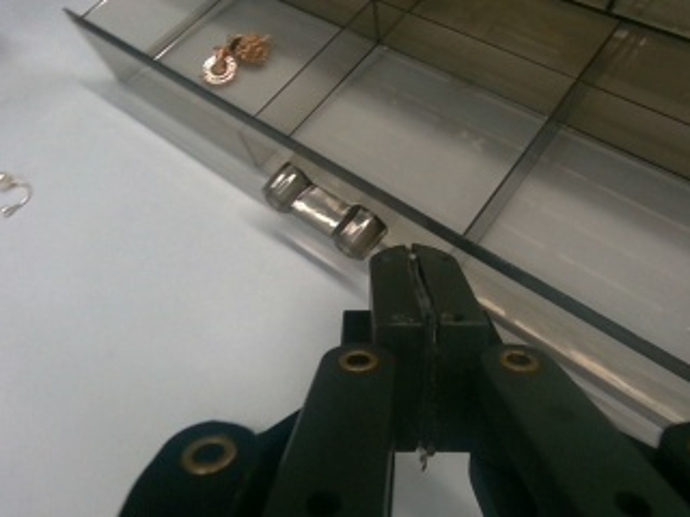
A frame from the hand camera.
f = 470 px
depth reading for the spot at 555,356: 11.5 cm
distance the rose-gold trinket at 229,57 to the tiny gold earring at 9,192: 9.0 cm
the spot at 481,119 to the spot at 171,395 straight line: 12.5 cm
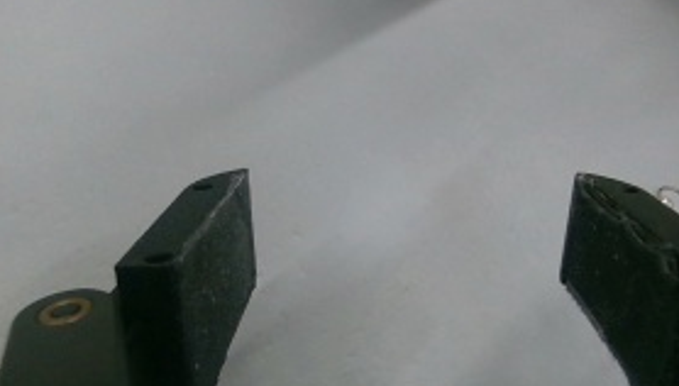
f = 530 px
depth reading for the spot at 465,25: 17.7 cm
distance the spot at 653,91 to the spot at 660,191: 4.0 cm
the spot at 465,25 to the spot at 108,247 straight line: 12.8 cm
